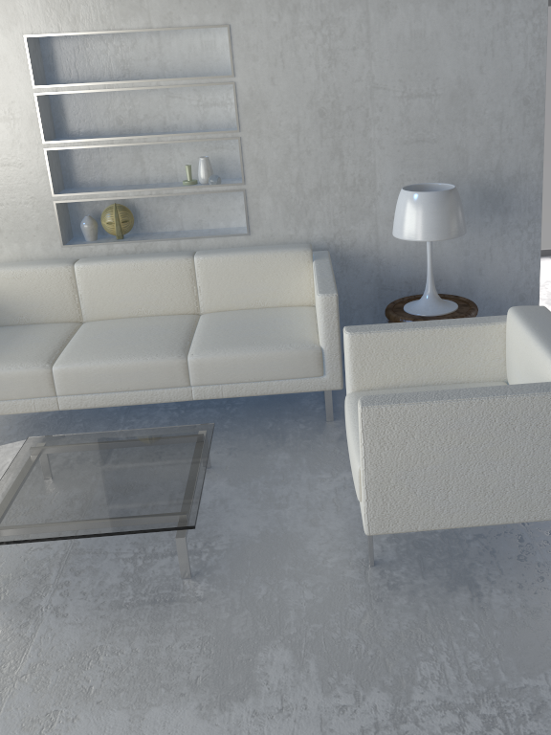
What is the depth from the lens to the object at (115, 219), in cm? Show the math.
Edge pixels: (117, 203), (117, 239)
Actual size across the line of sight ~ 18.3 cm
Apparent size = 239 - 203 = 36 px
Focal length ~ 850 px
Distance = focal length * actual size / apparent size = 850 * 18.3 / 36 = 432.1 cm
